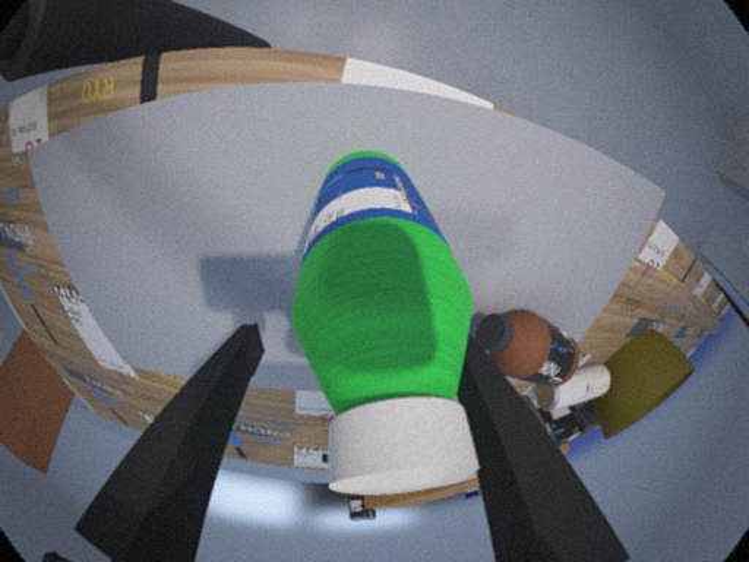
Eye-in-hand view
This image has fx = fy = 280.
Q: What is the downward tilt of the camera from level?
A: Around 51°.
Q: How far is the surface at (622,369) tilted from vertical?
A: Around 14°.
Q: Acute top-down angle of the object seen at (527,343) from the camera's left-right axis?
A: Around 32°.
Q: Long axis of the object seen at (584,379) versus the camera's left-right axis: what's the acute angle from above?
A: Around 6°.
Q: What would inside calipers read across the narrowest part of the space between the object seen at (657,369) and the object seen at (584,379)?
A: Around 1.8 centimetres.
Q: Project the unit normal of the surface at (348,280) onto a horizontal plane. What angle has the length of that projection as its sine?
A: Around 65°.
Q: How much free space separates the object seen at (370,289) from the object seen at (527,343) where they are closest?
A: Around 10.4 centimetres.
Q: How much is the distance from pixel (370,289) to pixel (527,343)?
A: Around 18.5 centimetres.
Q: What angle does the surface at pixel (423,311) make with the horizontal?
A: Around 65°.
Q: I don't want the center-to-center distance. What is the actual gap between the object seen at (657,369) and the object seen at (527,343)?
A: Around 21.4 centimetres.
